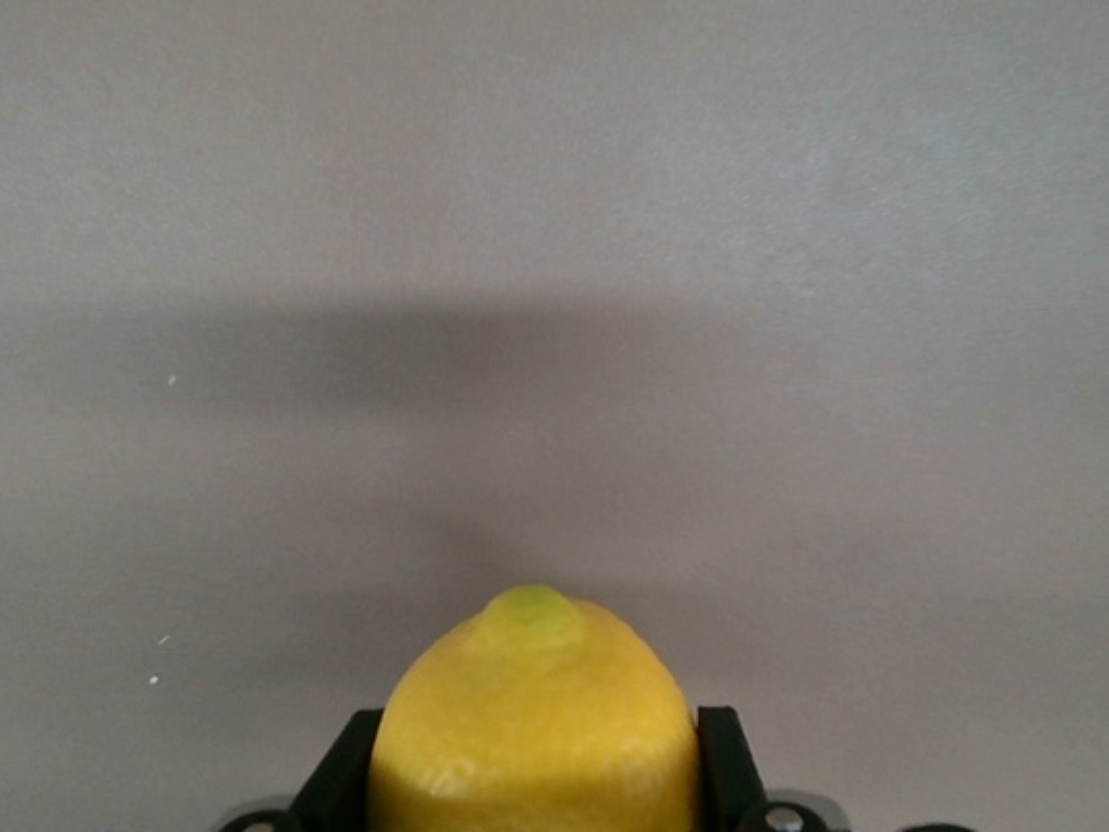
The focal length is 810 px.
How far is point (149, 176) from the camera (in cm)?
22.4
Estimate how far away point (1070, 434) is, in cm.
22.3
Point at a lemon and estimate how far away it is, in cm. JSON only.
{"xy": [538, 812], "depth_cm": 11.8}
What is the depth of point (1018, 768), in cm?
24.6
